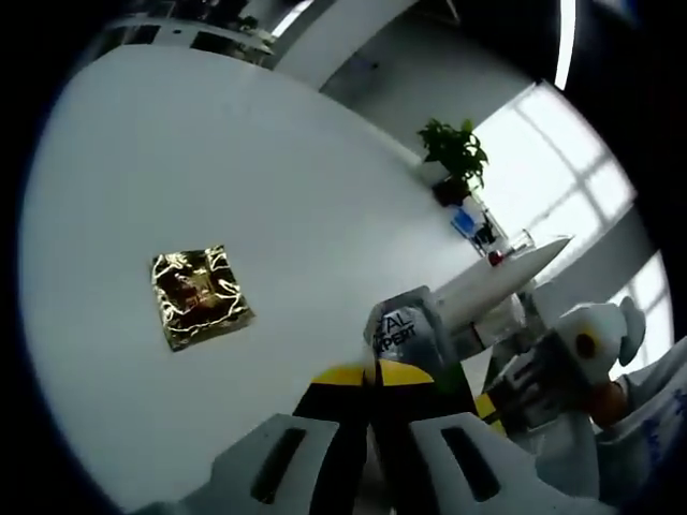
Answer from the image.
Query: I need to know if the point at <388, 127> is closer than 1000 mm to the camera.
Result: no
Query: Is the gold sachet near <199, 296> in excess of 60 mm from the lens?
Result: yes
Query: Looking at this photo, would you say the white table near <247, 172> is nearer to the camera than the potted plant near <456, 159>?
Result: yes
Query: Which has the larger depth value, the point at <332, 273> or the point at <271, 114>?
Result: the point at <271, 114>
Query: closer to camera: the point at <546, 202> or the point at <498, 287>?
Result: the point at <498, 287>
Query: Tell me how far into the scene the point at <312, 230> sits, measured from the camera.
Result: about 239 mm
Query: Tell me the distance between the potted plant near <456, 159> and the white table near <247, 172>.
Result: about 899 mm
Query: Can you tell how far the point at <420, 273> is from the camera?
Result: about 361 mm
